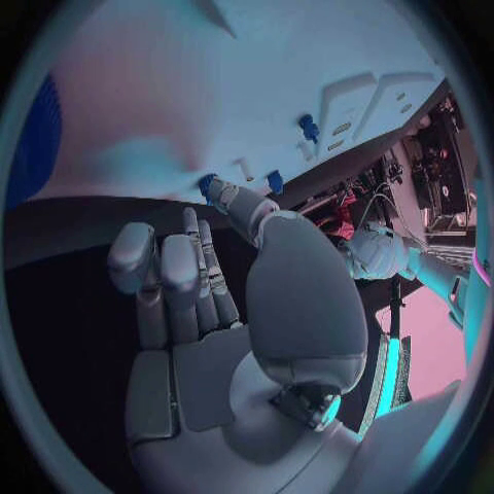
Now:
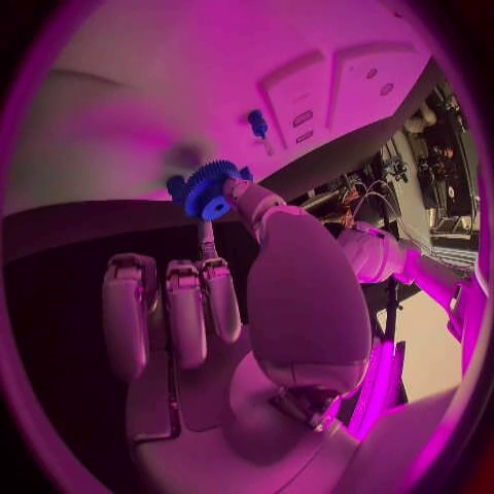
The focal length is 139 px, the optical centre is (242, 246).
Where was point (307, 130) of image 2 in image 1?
[339, 139]
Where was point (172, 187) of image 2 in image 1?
[211, 187]
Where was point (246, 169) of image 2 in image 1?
[277, 172]
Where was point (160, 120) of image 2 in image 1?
[226, 100]
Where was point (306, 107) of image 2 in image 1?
[347, 119]
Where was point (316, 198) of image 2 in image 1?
[315, 202]
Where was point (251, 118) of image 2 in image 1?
[302, 123]
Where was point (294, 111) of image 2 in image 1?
[338, 122]
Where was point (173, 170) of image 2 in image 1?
[214, 166]
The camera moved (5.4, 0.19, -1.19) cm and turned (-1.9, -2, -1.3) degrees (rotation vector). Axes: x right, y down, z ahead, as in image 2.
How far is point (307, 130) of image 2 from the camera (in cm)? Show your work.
Match in image 1: (339, 139)
Lens distortion: too large to triangulate
Depth by eye ≈ 13.7 cm
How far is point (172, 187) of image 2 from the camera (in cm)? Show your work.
Match in image 1: (211, 187)
Lens distortion: too large to triangulate
Depth by eye ≈ 13.9 cm
